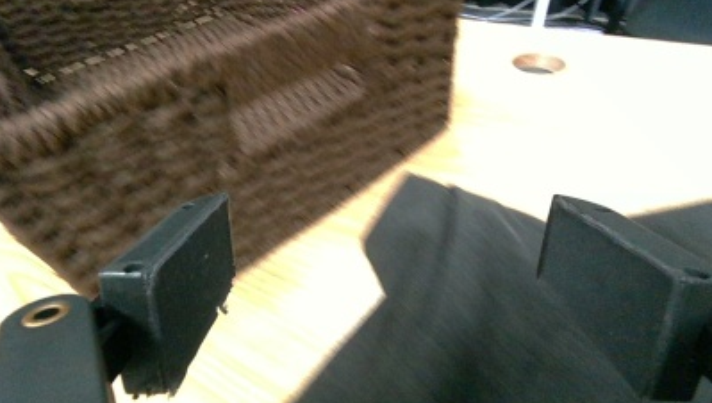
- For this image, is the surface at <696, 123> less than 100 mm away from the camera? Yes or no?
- No
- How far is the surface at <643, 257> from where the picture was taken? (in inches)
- Around 2.6 in
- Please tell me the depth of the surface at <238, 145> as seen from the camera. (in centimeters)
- Around 17.8 cm
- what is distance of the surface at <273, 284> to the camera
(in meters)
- Around 0.215 m
